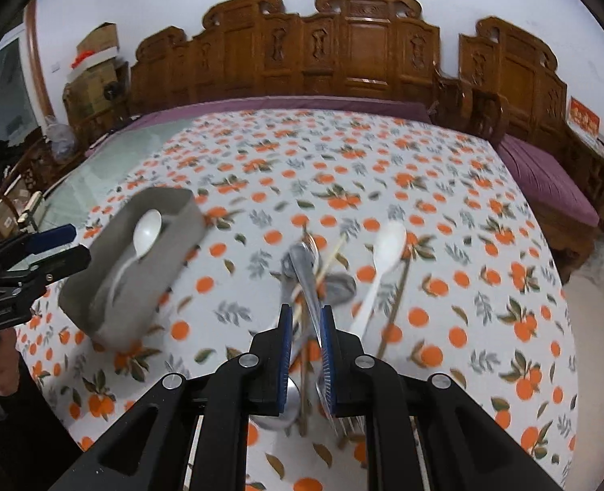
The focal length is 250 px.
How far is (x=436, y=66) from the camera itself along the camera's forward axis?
819mm

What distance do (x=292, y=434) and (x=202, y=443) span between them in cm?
14.5

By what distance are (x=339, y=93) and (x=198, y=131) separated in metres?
0.81

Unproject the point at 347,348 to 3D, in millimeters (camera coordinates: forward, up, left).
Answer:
(87, -39, -17)

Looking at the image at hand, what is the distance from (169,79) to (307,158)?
1594 millimetres

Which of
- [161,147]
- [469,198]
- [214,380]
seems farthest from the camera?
[161,147]

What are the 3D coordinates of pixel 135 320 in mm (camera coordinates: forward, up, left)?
(199, -73, 166)

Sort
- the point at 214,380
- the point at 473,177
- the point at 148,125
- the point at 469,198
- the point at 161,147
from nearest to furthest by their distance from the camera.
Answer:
1. the point at 214,380
2. the point at 469,198
3. the point at 473,177
4. the point at 161,147
5. the point at 148,125

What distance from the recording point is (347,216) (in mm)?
304

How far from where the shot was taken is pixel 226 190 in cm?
36.1

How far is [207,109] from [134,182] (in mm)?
919

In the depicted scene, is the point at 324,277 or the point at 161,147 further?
the point at 161,147

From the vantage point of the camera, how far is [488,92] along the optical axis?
50.1 centimetres

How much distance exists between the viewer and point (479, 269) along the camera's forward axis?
23.4 cm

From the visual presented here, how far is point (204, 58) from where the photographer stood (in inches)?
43.99

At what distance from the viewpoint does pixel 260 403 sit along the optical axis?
0.06 meters

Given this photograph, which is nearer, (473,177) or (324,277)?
(324,277)

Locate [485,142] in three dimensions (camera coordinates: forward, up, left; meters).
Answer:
(0.477, 0.273, -0.476)

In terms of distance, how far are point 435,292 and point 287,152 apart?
0.34 metres

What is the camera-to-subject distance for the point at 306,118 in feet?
1.82

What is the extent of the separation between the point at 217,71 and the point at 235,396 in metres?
1.61

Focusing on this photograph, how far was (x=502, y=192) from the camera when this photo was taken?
0.33 meters

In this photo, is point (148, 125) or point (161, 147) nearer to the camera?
point (161, 147)
